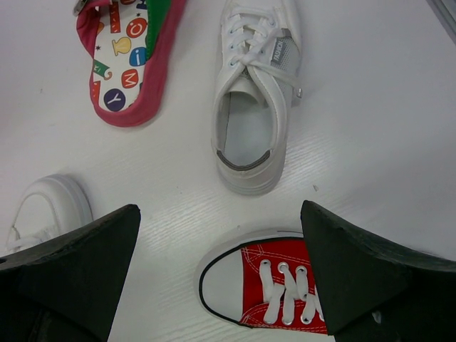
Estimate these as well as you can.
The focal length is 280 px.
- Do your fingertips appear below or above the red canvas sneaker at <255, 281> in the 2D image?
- Above.
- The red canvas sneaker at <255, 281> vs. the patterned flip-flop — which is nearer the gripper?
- The red canvas sneaker.
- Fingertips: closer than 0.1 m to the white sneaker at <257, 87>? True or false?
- False.
